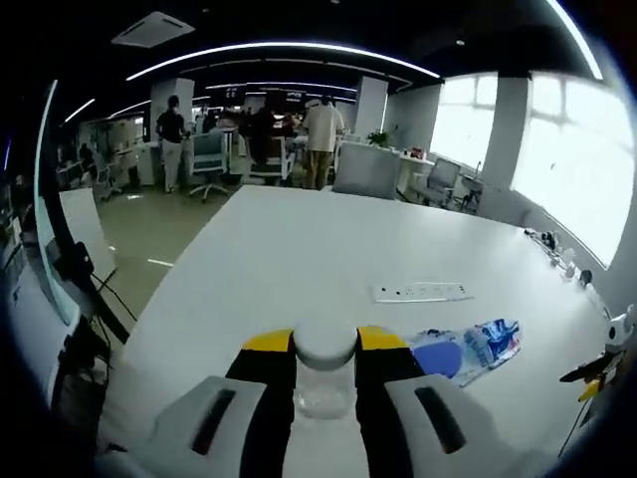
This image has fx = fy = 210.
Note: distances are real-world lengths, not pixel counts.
Question: Based on this photo, what's the distance between the spot at (x=369, y=101) and the spot at (x=398, y=123)? Tell me briefly.
Answer: Just about 1.09 m.

Question: Which is nearest the camera out of the spot at (x=305, y=218) and the spot at (x=405, y=146)? Answer in a sentence.
Answer: The spot at (x=305, y=218) is in front.

Question: What's the distance to the spot at (x=302, y=286) from the camera position? Tell me briefly.
Answer: Roughly 0.41 m from the viewpoint.

Question: Estimate, in the real 3D scene, the distance from the spot at (x=386, y=77) to the spot at (x=302, y=286). Tell me briefly.
Answer: Just about 5.90 m.

Question: The spot at (x=369, y=101) is how far from the camera? Answer in a sentence.
Answer: That's 4.76 m.

Question: Could you estimate how far the spot at (x=386, y=77) is from the camera? Tell me briefly.
Answer: 4.14 m from the camera.

Question: Let me know the depth of the spot at (x=439, y=371). Tell me briefly.
Answer: Estimated at 0.25 m.

Question: Does the spot at (x=398, y=123) lie beyond 7 m of the camera? True or false?
Answer: false

